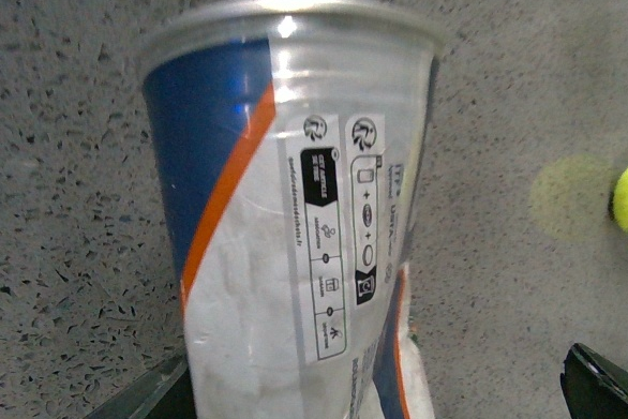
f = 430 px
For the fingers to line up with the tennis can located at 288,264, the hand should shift 1.6 cm to the left.
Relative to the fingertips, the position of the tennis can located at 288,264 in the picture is higher.
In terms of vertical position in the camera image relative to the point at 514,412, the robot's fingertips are further up.
